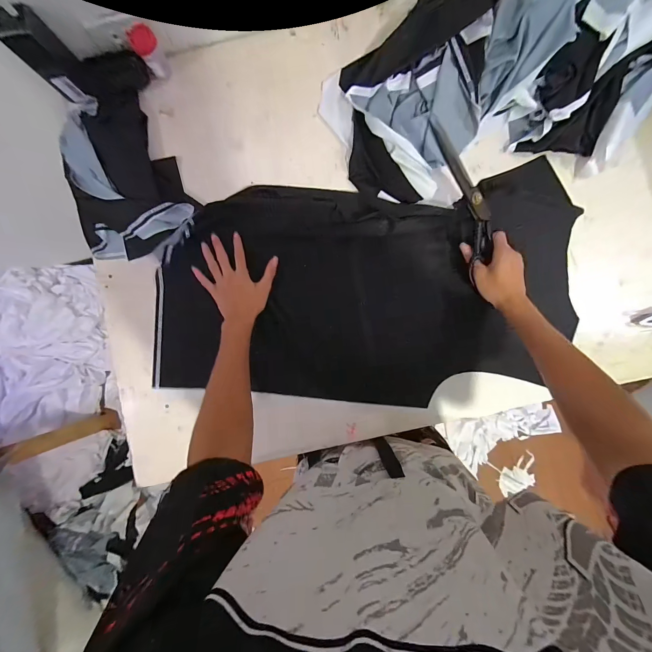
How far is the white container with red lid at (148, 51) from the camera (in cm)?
55.4
